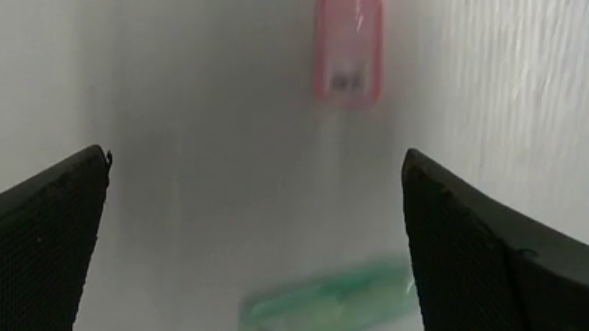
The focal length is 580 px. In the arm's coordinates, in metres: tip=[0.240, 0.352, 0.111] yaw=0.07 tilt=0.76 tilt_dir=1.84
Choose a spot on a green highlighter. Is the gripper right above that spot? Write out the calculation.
Green highlighter: at (300, 316)
Spot straight below the gripper: (303, 102)
Offset right in the picture ≈ 0.002 m
Offset up in the picture ≈ -0.091 m
Picture right, in the arm's axes = (cos(yaw), sin(yaw)) = (cos(0.07), sin(0.07)) = (0.998, 0.070)
Picture up, in the arm's axes = (-sin(yaw), cos(yaw)) = (-0.070, 0.998)
Move = offset right × picture right + offset up × picture up = 0.002 × (0.998, 0.070) + (-0.091) × (-0.070, 0.998) = (0.008, -0.091) m
Goal = tip + move = (0.240, 0.352) + (0.008, -0.091) = (0.248, 0.261) m
Distance to move = √(0.008² + (-0.091)²) = 0.091 m
Lined up (within 0.02 m)? 0.091 ≥ 0.02, so no
